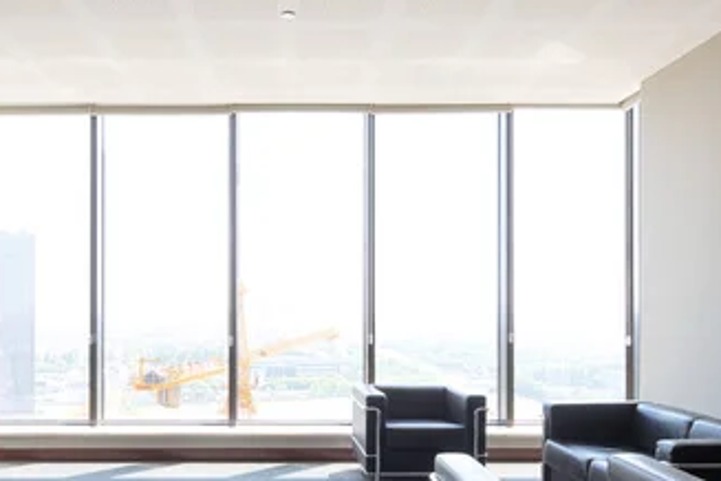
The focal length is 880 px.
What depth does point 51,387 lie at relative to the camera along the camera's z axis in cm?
865

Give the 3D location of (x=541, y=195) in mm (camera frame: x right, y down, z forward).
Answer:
(1810, -449, 9093)

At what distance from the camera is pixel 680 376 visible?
733 centimetres

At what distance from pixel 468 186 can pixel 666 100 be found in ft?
6.92

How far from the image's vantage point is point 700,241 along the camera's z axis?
23.0 ft

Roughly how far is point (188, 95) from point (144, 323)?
7.53 feet

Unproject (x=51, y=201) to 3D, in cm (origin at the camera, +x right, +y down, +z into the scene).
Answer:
(-312, -39, 875)

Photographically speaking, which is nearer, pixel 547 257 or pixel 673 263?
pixel 673 263

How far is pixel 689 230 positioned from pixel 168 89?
4.66 m

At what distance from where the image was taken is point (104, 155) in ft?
28.8

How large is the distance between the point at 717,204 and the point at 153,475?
5.09m

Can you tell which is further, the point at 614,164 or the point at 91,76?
the point at 614,164

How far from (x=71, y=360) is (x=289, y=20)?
4.36 meters

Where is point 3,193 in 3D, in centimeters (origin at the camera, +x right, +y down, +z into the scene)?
(-362, -48, 875)

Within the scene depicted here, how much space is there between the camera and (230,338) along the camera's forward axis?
8722 millimetres

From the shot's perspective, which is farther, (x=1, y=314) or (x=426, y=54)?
(x=1, y=314)

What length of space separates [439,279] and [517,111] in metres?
1.86

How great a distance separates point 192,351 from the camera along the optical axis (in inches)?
345

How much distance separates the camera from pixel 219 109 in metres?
8.80

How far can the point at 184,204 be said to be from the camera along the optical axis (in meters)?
8.81

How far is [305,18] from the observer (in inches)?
247
